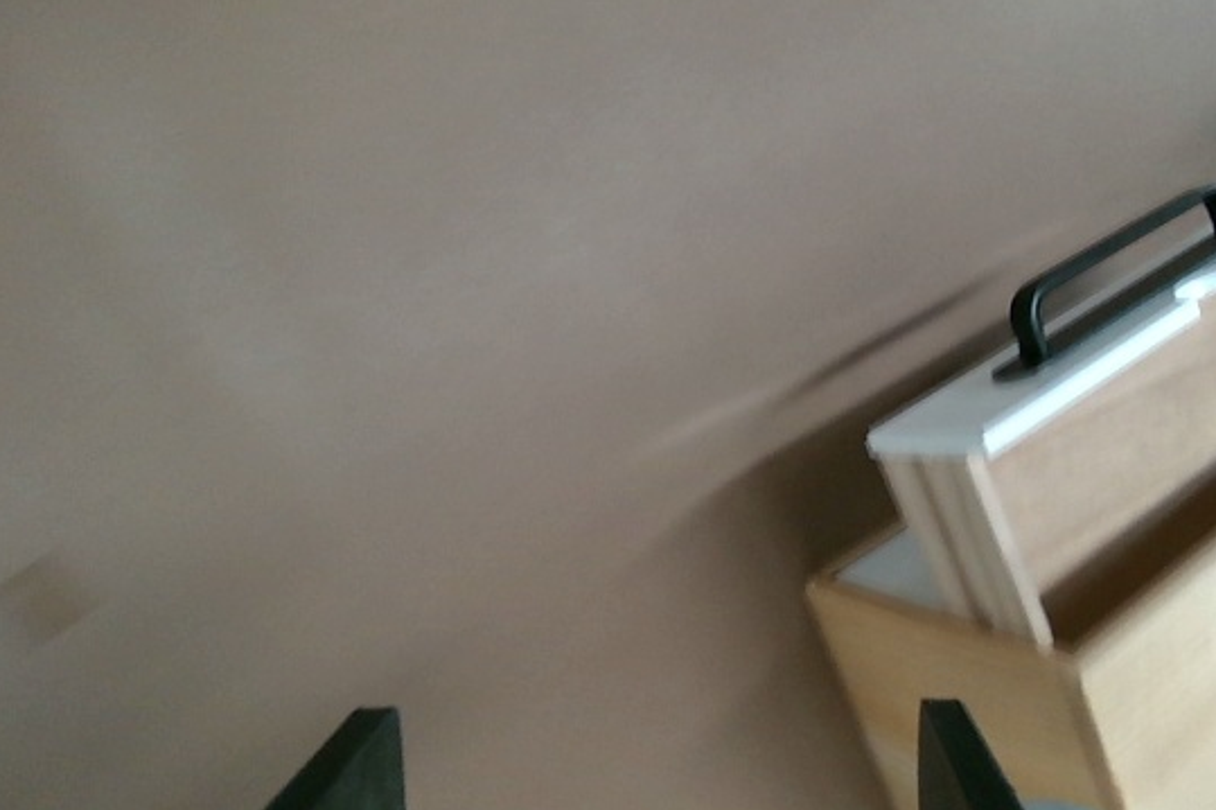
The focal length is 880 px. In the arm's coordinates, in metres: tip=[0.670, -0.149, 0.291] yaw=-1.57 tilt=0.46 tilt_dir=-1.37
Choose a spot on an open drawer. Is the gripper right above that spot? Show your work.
Open drawer: at (1142, 447)
Where the gripper would land: (438, 518)
Gap right in the image ~ 0.336 m
Gap up in the image ~ 0.027 m
Image right, in the arm's axes = (cos(yaw), sin(yaw)) = (cos(-1.57), sin(-1.57)) = (0.001, -1.000)
Image up, in the arm's axes = (-sin(yaw), cos(yaw)) = (1.000, 0.001)
Move = gap right * image right + gap up * image up = 0.336 * (0.001, -1.000) + 0.027 * (1.000, 0.001) = (0.027, -0.336) m
Target = tip + move = (0.670, -0.149) + (0.027, -0.336) = (0.697, -0.485) m
Distance to move = sqrt(0.027**2 + (-0.336)**2) = 0.337 m
Lined up (within 0.02 m)? 0.337 >= 0.02, so no
